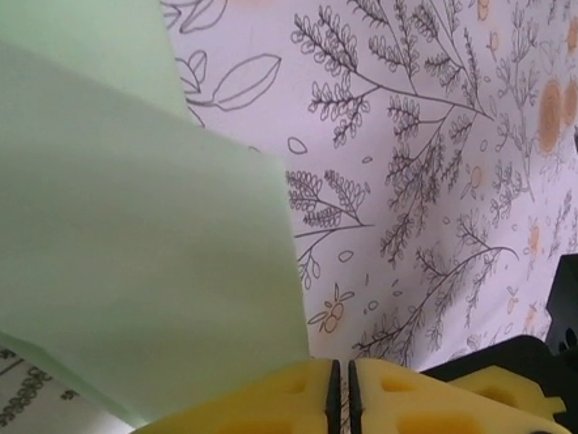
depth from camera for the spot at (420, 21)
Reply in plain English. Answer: The camera depth at the spot at (420, 21) is 151 millimetres.
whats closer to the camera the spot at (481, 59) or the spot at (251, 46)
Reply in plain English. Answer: Comparing the spot at (481, 59) and the spot at (251, 46), the smaller distance from the camera belongs to the spot at (251, 46).
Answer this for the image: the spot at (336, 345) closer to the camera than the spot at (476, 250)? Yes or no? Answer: Yes.
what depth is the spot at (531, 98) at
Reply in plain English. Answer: Relative to the camera, the spot at (531, 98) sits at a depth of 235 millimetres.
